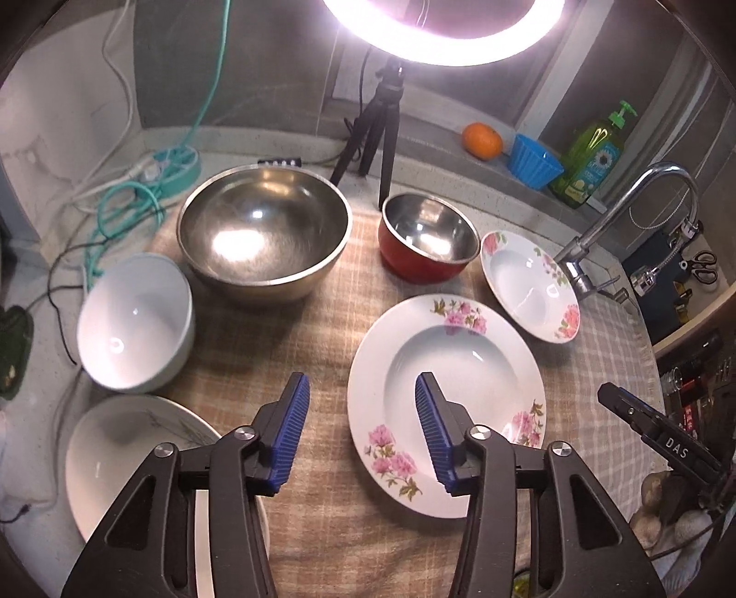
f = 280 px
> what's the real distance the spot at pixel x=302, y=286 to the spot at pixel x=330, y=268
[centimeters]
2.6 centimetres.
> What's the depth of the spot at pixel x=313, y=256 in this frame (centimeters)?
24.1 centimetres.
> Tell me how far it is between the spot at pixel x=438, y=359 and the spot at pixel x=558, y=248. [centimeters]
47.6 centimetres.
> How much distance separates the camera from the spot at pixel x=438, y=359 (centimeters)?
25.6 centimetres.
